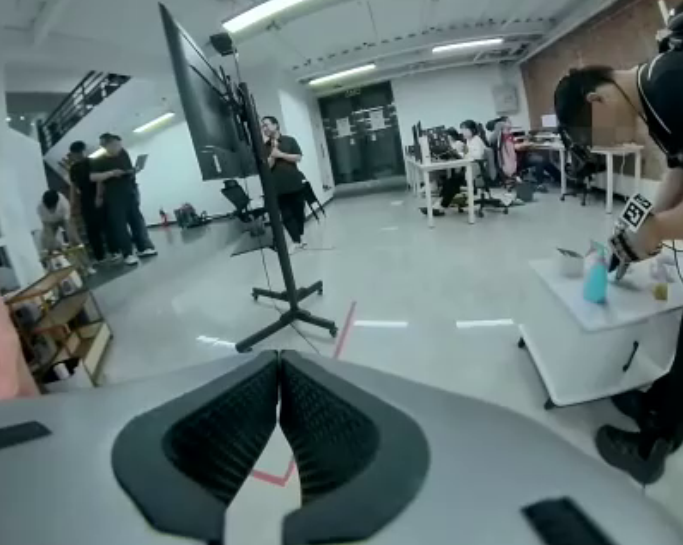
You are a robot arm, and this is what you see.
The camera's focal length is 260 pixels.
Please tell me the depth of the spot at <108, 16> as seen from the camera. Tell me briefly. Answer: The z-distance from the camera to the spot at <108, 16> is 1.01 meters.
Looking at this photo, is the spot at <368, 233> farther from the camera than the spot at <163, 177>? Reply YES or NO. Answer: NO
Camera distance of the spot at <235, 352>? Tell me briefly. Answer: The spot at <235, 352> sits 1.50 meters from the camera.
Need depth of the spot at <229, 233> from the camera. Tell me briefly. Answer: Measured from the camera, the spot at <229, 233> is 4.10 meters away.
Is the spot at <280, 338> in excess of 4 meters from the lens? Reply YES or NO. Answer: NO
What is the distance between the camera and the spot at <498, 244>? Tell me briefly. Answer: The spot at <498, 244> sits 2.42 meters from the camera.
